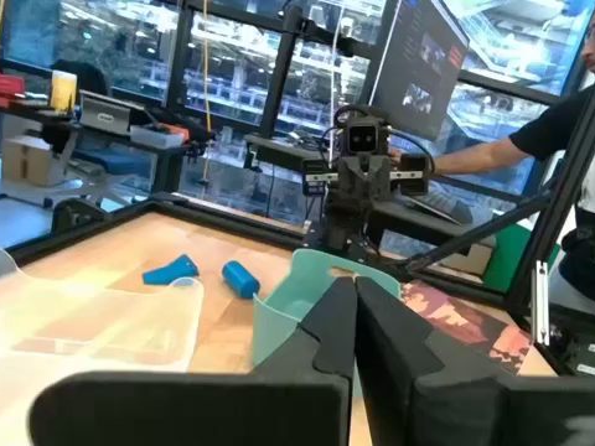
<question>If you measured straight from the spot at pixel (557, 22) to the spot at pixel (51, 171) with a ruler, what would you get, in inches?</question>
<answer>165.1 in</answer>
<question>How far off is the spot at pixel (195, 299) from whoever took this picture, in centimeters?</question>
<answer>50.6 cm</answer>
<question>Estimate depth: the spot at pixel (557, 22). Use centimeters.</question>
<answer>311.1 cm</answer>
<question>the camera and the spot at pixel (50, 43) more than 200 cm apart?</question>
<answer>yes</answer>
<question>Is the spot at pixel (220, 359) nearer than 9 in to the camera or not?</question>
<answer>no</answer>
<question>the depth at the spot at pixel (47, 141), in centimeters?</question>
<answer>313.2 cm</answer>
